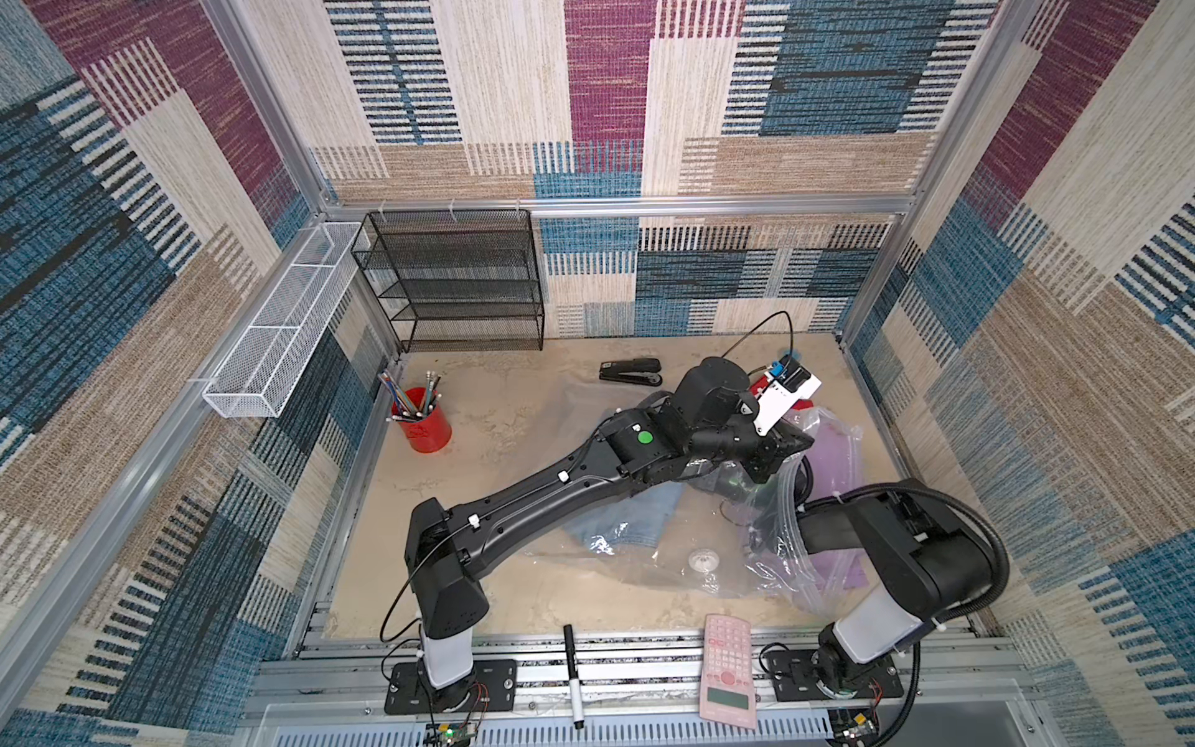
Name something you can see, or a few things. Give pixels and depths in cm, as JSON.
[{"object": "blue folded garment", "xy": [638, 520], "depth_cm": 81.0}, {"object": "clear plastic vacuum bag", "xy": [719, 526], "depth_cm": 79.7}, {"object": "lilac folded garment", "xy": [838, 462], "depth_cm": 77.3}, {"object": "red pen cup", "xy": [430, 432], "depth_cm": 98.3}, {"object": "black stapler", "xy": [616, 371], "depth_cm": 112.7}, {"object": "pens in cup", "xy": [407, 414], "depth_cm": 89.2}]
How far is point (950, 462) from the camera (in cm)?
91.3
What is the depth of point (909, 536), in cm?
49.1
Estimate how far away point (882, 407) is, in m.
1.133
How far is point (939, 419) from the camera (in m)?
0.937
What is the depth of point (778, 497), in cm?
65.8
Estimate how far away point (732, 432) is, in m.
0.553
